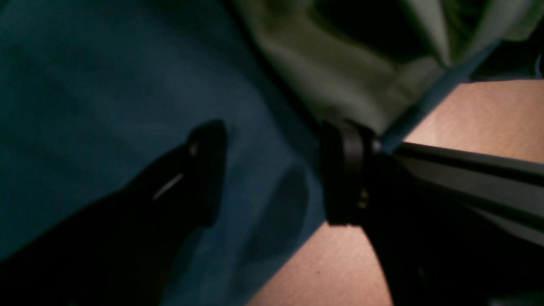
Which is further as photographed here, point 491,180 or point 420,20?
point 491,180

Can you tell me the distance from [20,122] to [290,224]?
0.399 ft

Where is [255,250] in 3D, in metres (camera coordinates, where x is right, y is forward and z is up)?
(-0.009, 0.132, -0.052)

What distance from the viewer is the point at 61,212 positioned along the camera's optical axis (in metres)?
0.106

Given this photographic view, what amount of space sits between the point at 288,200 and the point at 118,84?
0.298 ft

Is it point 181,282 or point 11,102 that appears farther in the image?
point 181,282

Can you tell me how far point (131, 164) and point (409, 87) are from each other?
138 millimetres

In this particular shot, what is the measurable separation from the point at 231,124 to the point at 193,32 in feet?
0.130

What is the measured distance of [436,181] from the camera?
214mm

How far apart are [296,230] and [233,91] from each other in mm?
79

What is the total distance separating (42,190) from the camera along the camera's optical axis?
0.102 m

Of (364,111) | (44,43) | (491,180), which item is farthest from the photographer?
(491,180)

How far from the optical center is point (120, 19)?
0.096 m

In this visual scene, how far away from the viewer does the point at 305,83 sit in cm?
11.3

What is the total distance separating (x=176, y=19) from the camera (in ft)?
0.328

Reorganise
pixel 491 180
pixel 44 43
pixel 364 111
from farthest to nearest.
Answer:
1. pixel 491 180
2. pixel 364 111
3. pixel 44 43

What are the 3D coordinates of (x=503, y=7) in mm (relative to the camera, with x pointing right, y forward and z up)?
(115, 119, 73)

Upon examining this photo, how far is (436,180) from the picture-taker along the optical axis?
214 millimetres

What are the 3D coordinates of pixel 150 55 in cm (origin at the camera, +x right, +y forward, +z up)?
(-4.8, 10.1, 3.9)

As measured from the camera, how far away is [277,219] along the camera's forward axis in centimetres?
13.1

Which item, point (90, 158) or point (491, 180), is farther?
point (491, 180)

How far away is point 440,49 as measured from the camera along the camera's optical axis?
0.395 feet
